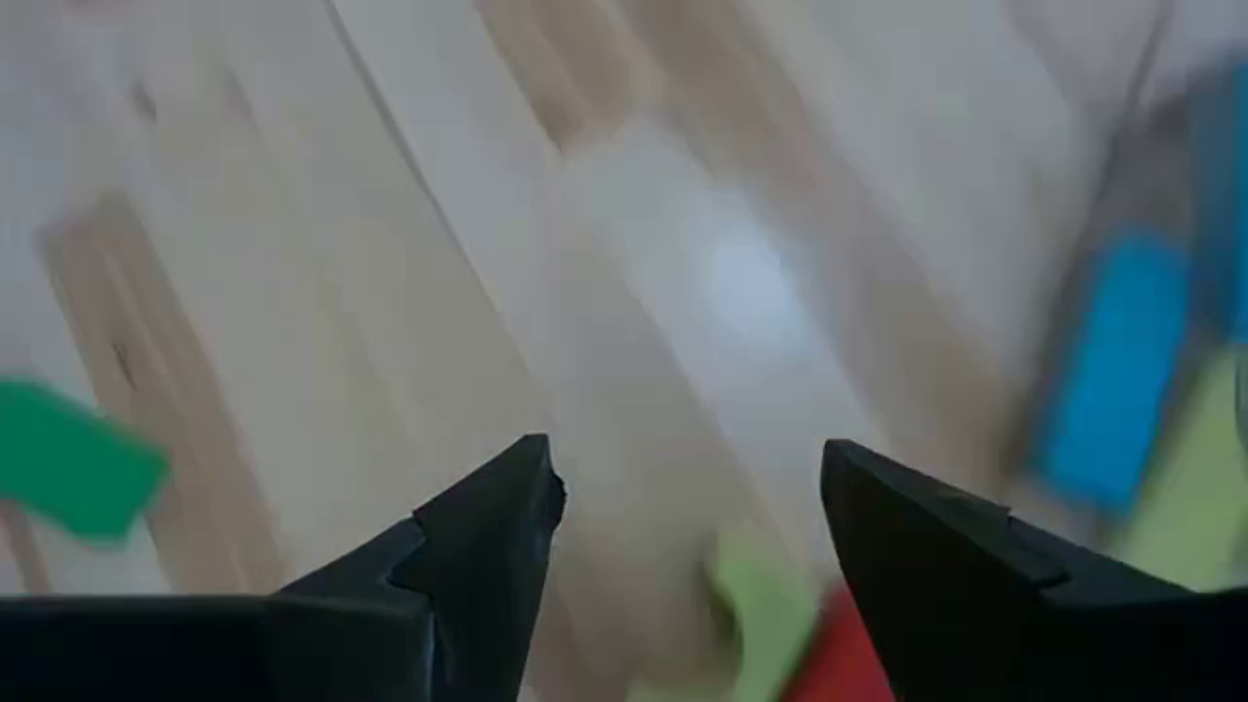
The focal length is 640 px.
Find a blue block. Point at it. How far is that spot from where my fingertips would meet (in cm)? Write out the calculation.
Where the fingertips would meet: pixel (694, 464), depth ≈ 10.9 cm
Blue block: pixel (1102, 416), depth ≈ 17.0 cm
Ahead = object depth − fingertip depth = 17.0 − 10.9 = 6.1 cm
Right of the fingertips ≈ 11.6 cm
Down from the fingertips ≈ -0.2 cm
Distance = √(ahead² + right² + down²) = √(6.1² + 11.6² + (-0.2)²) = 13.1 cm
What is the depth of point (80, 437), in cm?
19.9
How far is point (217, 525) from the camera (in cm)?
20.4
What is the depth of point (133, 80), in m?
0.23
